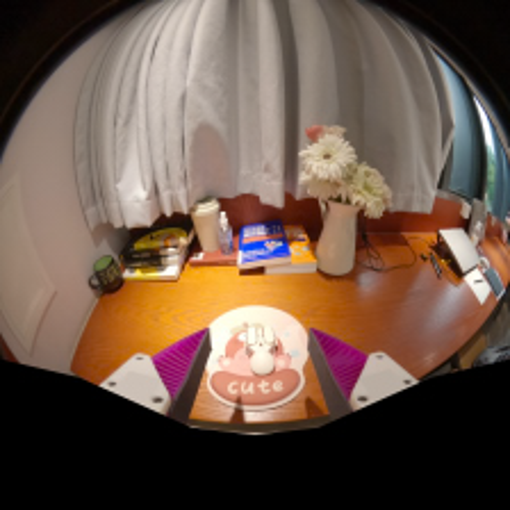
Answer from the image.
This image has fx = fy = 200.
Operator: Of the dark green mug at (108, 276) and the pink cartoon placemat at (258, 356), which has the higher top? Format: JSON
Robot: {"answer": "dark green mug"}
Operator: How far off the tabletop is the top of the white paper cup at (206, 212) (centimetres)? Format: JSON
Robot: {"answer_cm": 18.1}
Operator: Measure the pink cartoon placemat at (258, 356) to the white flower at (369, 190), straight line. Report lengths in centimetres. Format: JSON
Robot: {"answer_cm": 41.0}
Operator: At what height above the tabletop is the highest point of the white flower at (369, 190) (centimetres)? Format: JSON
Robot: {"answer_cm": 30.2}
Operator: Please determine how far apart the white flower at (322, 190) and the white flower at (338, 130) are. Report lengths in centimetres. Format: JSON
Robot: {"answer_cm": 15.1}
